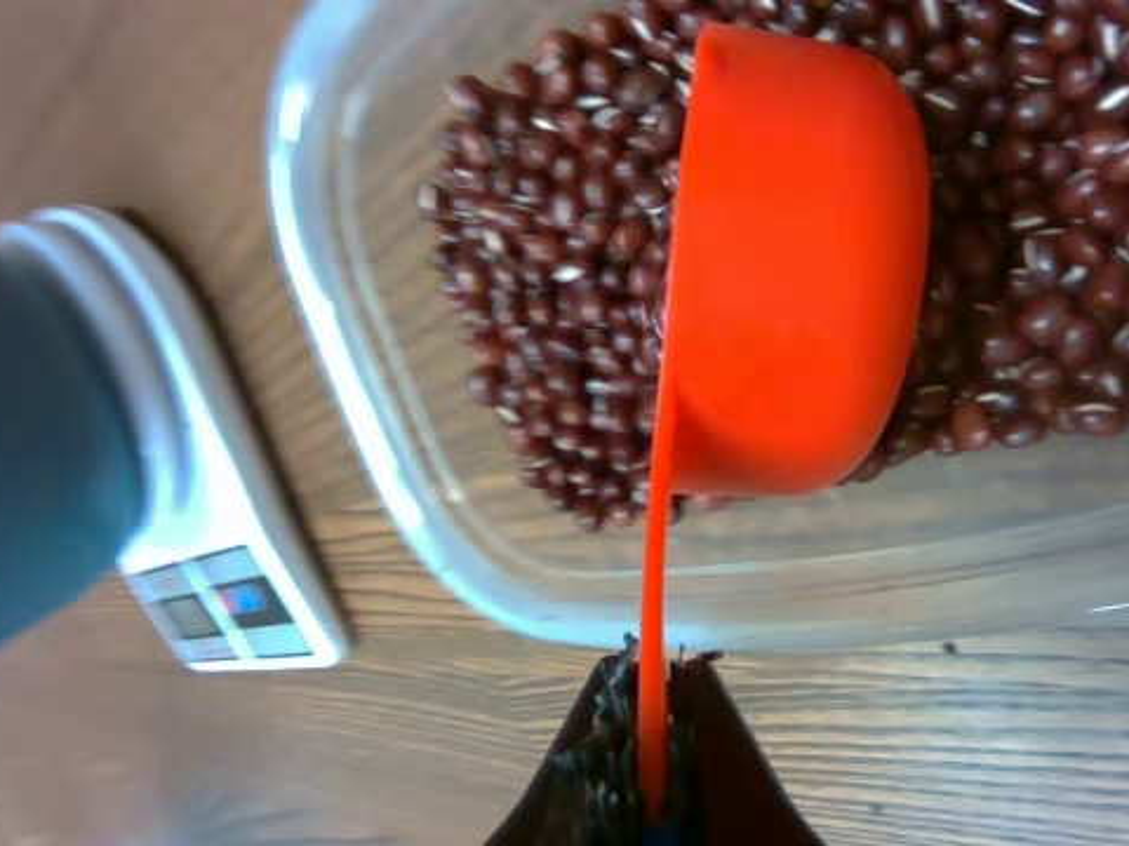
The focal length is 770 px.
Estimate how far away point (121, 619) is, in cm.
49.0
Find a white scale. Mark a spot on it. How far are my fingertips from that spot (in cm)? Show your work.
Where the fingertips would meet: pixel (671, 700), depth ≈ 9.5 cm
White scale: pixel (217, 560), depth ≈ 32.7 cm
Forward = object depth - fingertip depth = 32.7 - 9.5 = 23.2 cm
Right of the fingertips ≈ -19.6 cm
Down from the fingertips ≈ 2.6 cm
Straight-line distance = √(forward² + right² + down²) = √(23.2² + (-19.6)² + 2.6²) = 30.5 cm
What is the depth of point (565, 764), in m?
0.066
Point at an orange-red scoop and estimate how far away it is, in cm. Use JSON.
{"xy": [803, 203], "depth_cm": 9.0}
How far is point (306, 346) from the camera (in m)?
0.284
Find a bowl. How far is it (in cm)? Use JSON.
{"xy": [1073, 529], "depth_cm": 15.4}
